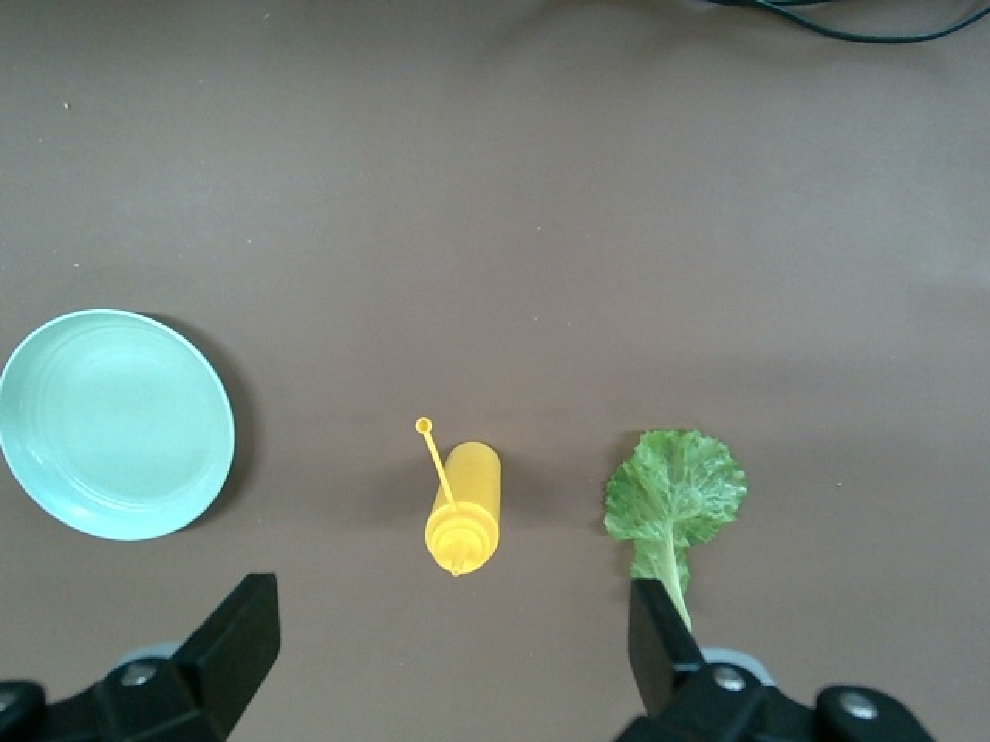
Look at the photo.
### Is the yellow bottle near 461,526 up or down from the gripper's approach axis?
down

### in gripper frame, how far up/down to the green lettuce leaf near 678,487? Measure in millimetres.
down: 75 mm

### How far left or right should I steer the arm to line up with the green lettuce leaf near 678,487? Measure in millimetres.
right: 165 mm

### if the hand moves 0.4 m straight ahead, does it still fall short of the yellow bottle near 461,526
nope

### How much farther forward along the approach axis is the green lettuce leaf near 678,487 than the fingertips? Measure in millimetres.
331 mm

